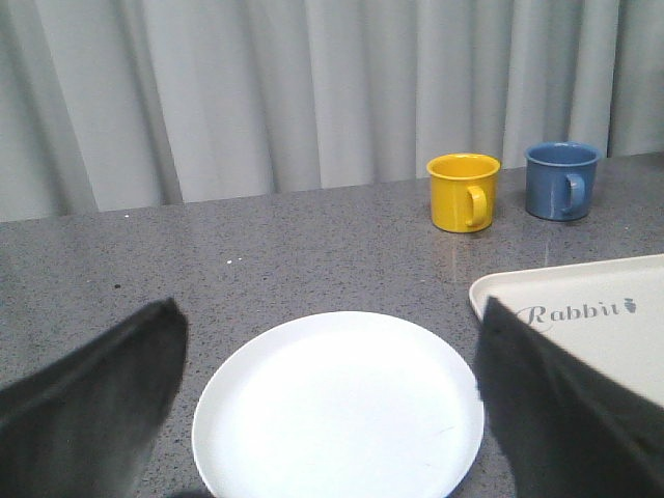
Tell me the distance from the viewpoint to the spot at pixel (277, 436). (Unit: cm) Number only. 33.7
Tell me the distance from the viewpoint to the spot at pixel (16, 298). (Unit: cm) Number only. 53.3
Tell me the distance from the viewpoint to the spot at pixel (636, 266). (Unit: cm) Number only. 45.6
Tell me the distance from the viewpoint to the spot at pixel (77, 404). (Unit: cm) Number only. 7.7
Tell me the distance from the viewpoint to the spot at pixel (126, 407). (Unit: cm) Number only. 8.8
Tell me the distance from the viewpoint to the spot at pixel (525, 362). (Unit: cm) Number only. 9.0
Find the distance between the spot at pixel (571, 315) and the camera. (Unit: cm) Number only. 41.0
